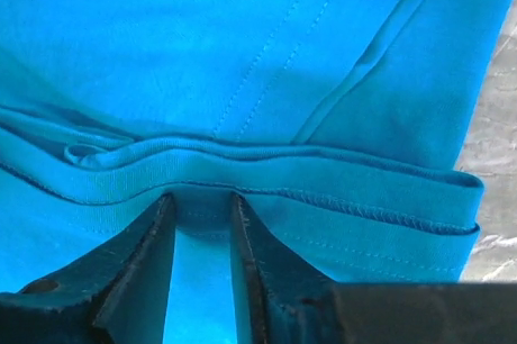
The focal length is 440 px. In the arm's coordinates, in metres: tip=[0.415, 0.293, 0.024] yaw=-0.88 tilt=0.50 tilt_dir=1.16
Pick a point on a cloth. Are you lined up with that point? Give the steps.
Cloth: at (74, 53)
Spot straight below the gripper: (201, 206)
Gap right in the picture ≈ -0.036 m
Gap up in the picture ≈ 0.051 m
Picture right, in the arm's axes = (cos(yaw), sin(yaw)) = (cos(-0.88), sin(-0.88)) = (0.637, -0.771)
Picture up, in the arm's axes = (-sin(yaw), cos(yaw)) = (0.771, 0.637)
Move = gap right * picture right + gap up * picture up = -0.036 * (0.637, -0.771) + 0.051 * (0.771, 0.637) = (0.016, 0.060) m
New position = tip + move = (0.415, 0.293) + (0.016, 0.060) = (0.431, 0.353) m
Length of the move = sqrt(0.016^2 + 0.060^2) = 0.062 m
Lined up (within 0.02 m)? 0.062 >= 0.02, so no
